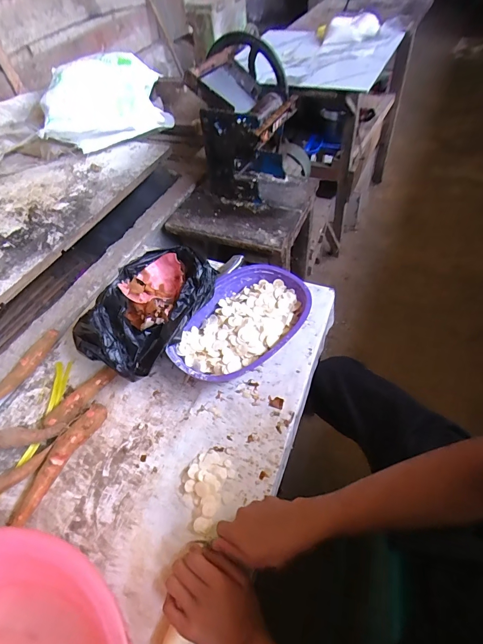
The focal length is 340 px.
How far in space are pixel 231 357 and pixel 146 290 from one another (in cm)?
22.9

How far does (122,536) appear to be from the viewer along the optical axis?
0.511 metres

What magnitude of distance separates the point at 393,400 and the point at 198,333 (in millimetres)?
390

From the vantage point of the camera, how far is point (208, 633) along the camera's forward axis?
0.410 metres

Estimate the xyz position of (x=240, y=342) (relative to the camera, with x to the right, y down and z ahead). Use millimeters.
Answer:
(-1, 39, 647)

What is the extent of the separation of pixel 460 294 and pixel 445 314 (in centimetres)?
16.0

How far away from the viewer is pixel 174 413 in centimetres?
62.9

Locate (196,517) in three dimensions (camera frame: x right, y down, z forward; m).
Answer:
(-0.069, 0.296, 0.518)

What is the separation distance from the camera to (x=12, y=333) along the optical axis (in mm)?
1560

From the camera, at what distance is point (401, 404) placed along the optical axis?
0.604m

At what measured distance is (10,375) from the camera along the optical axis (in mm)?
677

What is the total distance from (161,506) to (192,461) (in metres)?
0.080

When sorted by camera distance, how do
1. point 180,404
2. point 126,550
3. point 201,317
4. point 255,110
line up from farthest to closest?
point 255,110, point 201,317, point 180,404, point 126,550

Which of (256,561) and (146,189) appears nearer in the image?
(256,561)

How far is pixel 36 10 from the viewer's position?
5.190 ft

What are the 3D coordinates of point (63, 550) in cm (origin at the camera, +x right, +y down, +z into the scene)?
(-21.4, 27.4, 41.0)

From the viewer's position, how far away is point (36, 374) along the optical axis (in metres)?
0.717

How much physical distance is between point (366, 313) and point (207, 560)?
4.082ft

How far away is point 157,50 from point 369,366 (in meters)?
2.460

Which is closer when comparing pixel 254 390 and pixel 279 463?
pixel 279 463

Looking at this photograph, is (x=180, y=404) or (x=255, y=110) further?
(x=255, y=110)

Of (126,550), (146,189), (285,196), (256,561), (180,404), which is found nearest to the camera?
(256,561)

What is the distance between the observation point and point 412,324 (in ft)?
4.864
